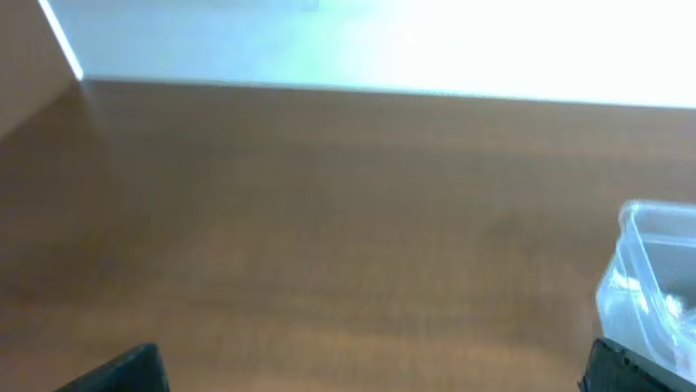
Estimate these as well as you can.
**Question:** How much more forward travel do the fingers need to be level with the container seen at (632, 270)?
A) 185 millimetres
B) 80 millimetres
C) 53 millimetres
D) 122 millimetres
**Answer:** A)

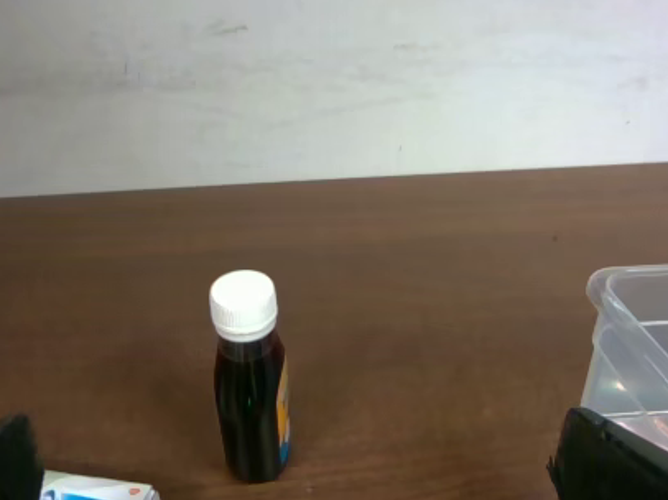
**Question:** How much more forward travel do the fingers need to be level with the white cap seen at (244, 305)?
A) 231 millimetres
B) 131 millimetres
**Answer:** B)

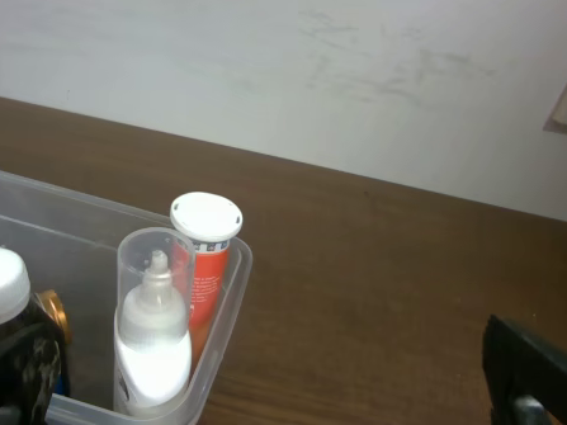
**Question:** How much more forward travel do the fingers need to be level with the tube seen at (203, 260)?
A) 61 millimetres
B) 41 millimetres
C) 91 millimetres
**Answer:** C)

